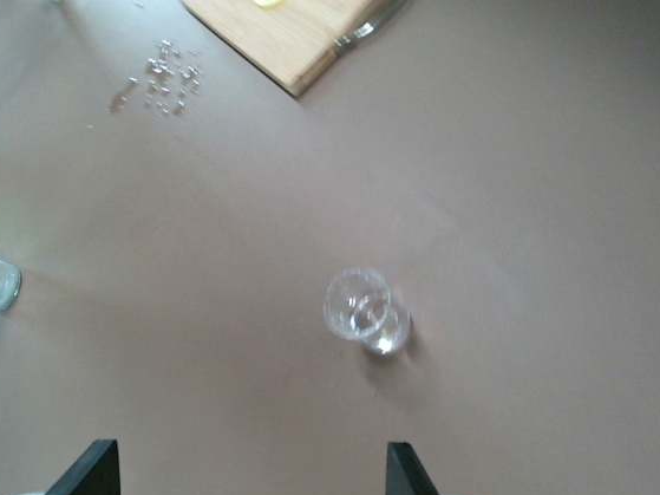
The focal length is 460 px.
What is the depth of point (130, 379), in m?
0.47
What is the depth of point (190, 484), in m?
0.39
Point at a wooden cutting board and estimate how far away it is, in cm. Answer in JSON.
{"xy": [288, 38], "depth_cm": 50.3}
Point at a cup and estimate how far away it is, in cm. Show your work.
Pixel: (361, 310)
Edge pixels: (353, 341), (384, 278)
Size in the image = √((384 − 353)² + (341 − 278)²) = 70 px
Real size ≈ 5.4 cm
Distance from the camera = focal length × real size ÷ size in the image = 460 × 5.4 ÷ 70 = 35.5 cm
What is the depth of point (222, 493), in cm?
37.2
